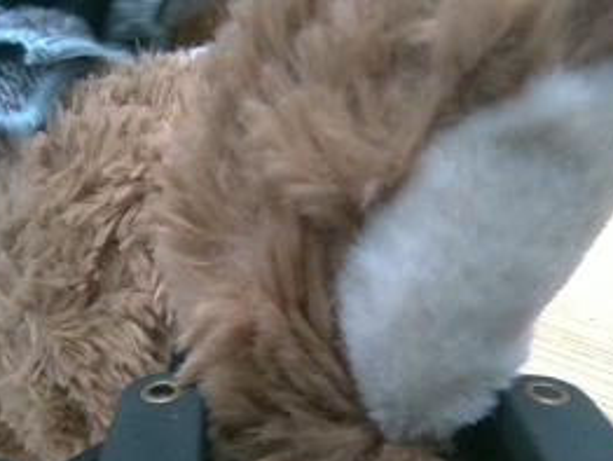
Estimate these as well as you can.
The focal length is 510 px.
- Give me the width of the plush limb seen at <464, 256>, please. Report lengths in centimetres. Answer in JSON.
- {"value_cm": 2.3}
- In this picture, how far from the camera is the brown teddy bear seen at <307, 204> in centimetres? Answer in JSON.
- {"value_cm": 6.6}
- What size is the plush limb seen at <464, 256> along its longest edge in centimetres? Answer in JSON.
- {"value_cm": 4.9}
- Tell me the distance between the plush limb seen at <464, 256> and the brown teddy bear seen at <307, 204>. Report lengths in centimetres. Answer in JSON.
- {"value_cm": 2.0}
